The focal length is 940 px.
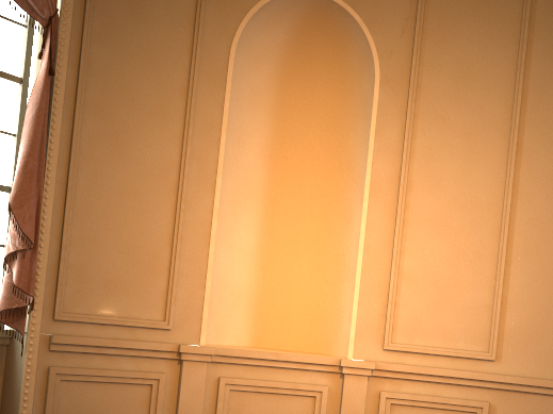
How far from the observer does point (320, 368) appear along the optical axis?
5837mm

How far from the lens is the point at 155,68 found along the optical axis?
5749 mm

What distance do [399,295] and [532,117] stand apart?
139cm

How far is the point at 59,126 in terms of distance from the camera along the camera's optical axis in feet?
17.9

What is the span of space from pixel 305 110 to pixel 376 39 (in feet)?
2.29

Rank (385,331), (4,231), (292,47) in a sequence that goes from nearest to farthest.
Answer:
(4,231)
(385,331)
(292,47)

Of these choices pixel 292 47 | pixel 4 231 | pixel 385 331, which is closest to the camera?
pixel 4 231

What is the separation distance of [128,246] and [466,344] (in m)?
2.16

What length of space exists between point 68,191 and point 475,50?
8.71 feet

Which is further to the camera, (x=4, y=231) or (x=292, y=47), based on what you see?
(x=292, y=47)

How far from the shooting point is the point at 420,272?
5920 millimetres

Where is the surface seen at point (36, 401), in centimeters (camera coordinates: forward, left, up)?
(530, 134, -109)

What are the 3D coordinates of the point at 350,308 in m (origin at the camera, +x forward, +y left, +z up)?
(5.97, -0.47, -0.64)

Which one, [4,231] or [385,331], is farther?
[385,331]

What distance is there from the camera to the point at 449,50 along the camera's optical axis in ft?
19.9

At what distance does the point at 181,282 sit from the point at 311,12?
196 centimetres

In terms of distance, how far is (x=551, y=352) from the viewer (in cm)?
568

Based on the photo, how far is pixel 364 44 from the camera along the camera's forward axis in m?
6.17

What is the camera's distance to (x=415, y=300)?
5903 millimetres

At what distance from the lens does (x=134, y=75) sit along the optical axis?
569 centimetres

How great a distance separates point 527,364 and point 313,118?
2162mm

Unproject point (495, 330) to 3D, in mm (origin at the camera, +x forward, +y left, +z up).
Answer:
(5775, -1368, -766)
